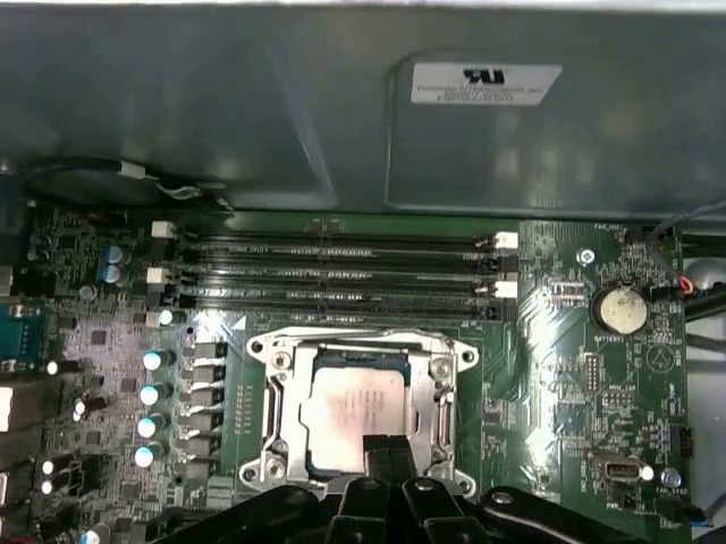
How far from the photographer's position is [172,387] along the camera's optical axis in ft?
0.665

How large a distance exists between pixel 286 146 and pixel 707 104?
11.1cm

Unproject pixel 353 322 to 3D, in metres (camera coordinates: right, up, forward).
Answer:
(-0.003, -0.021, 0.203)

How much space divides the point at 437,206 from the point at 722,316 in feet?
0.487

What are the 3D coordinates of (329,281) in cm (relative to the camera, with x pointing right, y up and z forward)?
(-1.4, -0.2, 20.2)

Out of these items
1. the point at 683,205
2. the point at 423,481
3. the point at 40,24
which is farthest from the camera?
the point at 683,205

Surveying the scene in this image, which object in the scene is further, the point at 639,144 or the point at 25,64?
the point at 639,144

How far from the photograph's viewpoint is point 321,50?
0.090 meters

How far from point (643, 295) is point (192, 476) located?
21.2 centimetres

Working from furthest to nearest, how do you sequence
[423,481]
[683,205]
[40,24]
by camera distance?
[683,205] > [423,481] > [40,24]

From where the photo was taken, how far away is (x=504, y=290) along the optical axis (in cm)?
18.5

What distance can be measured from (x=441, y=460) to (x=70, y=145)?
0.184 m

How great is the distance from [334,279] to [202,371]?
7.0 cm

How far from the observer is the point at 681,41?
0.081 meters

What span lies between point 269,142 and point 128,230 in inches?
4.34

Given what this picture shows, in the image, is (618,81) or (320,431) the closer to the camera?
(618,81)

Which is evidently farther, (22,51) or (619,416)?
(619,416)

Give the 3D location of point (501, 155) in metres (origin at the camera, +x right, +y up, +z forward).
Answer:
(0.044, 0.038, 0.140)

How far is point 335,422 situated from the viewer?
19.1cm

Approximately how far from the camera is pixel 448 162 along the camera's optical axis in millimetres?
147

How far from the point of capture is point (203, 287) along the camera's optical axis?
204 mm

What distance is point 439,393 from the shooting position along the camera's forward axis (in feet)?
0.636

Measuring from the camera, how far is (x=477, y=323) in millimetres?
201
